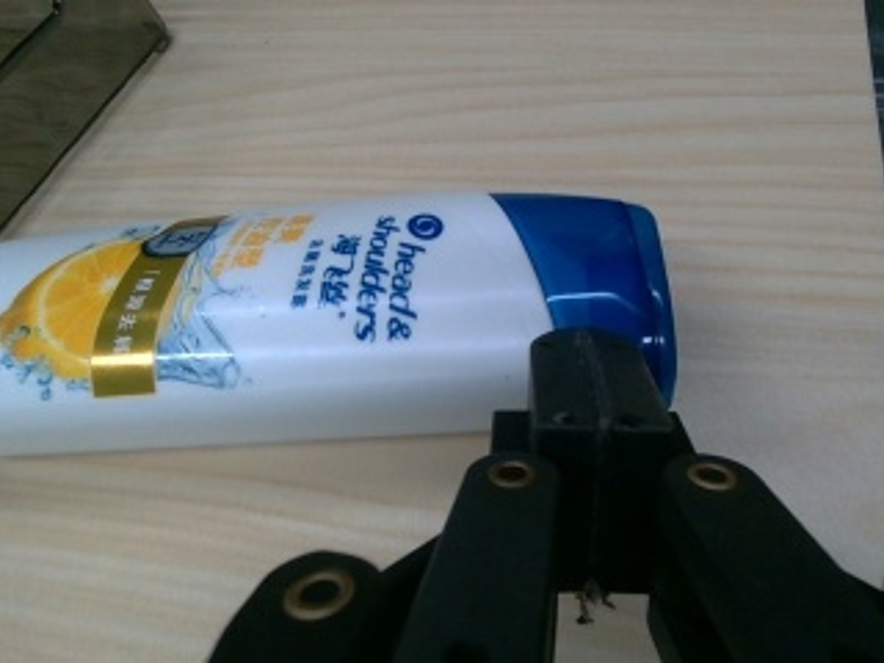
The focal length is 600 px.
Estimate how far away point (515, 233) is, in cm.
12.2
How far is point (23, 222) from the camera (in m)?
0.192
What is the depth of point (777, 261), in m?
0.148
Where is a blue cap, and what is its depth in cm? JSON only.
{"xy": [589, 241], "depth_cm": 12.1}
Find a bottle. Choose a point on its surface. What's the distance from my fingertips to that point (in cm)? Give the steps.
Where the fingertips would meet: pixel (565, 366), depth ≈ 11.2 cm
Bottle: pixel (335, 321), depth ≈ 11.7 cm
Ahead = object depth - fingertip depth = 11.7 - 11.2 = 0.5 cm
Right of the fingertips ≈ -4.4 cm
Down from the fingertips ≈ -0.8 cm
Total distance = √(ahead² + right² + down²) = √(0.5² + (-4.4)² + (-0.8)²) = 4.5 cm
